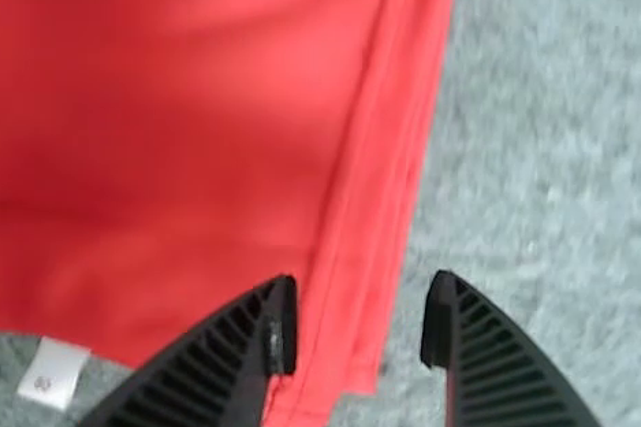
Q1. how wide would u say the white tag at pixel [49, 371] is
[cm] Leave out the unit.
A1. 1.5

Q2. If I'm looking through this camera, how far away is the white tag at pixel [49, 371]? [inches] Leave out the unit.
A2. 7.2

